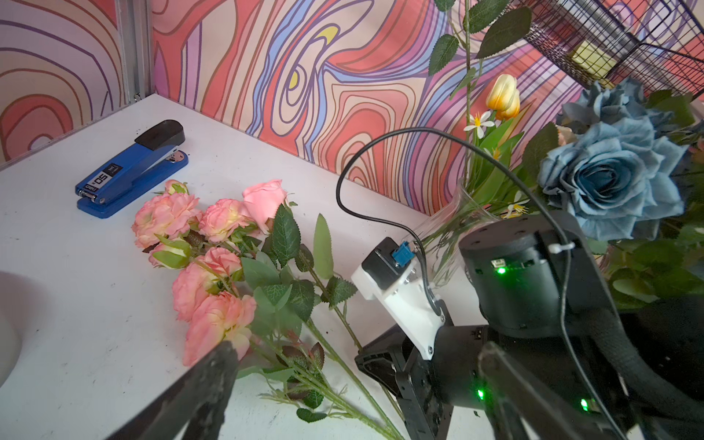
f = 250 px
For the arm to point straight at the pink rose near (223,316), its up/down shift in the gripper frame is 8.6 cm down.
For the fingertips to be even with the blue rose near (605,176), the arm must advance 12.3 cm.
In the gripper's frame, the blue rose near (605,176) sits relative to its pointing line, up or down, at 2.7 cm up.
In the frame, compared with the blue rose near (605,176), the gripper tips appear lower.
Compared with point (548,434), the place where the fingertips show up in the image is higher.
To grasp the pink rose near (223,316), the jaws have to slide left.
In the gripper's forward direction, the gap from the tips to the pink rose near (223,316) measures 9.6 cm.
